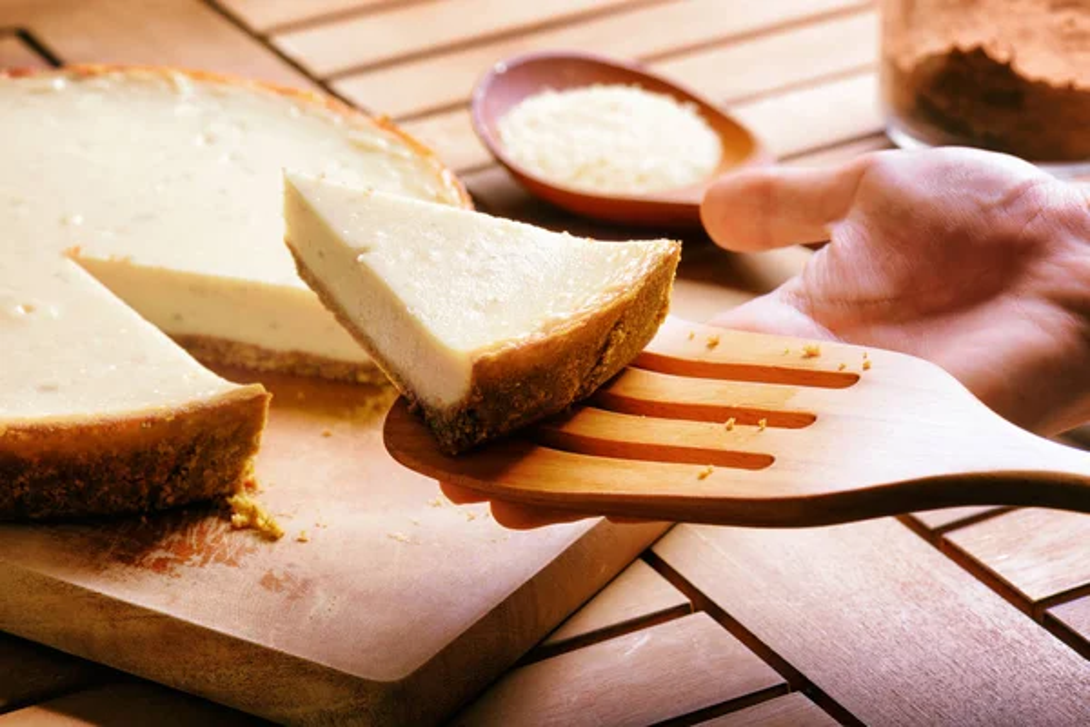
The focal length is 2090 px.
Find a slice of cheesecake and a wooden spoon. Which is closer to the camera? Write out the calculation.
Slice of cheesecake: pixel (476, 304), depth ≈ 47.6 cm
Wooden spoon: pixel (602, 71), depth ≈ 67.9 cm
Compare the depths: 47.6 < 67.9
Answer: slice of cheesecake
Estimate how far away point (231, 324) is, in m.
0.565
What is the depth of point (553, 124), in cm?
64.4
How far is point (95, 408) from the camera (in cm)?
48.7
